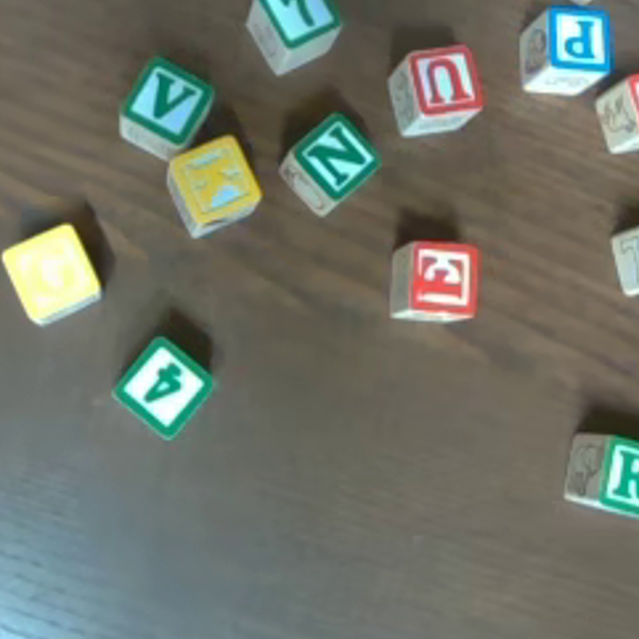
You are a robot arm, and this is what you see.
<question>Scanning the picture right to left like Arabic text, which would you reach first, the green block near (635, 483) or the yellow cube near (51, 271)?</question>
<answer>the green block</answer>
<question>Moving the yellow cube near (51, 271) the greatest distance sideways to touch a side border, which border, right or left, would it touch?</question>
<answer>right</answer>
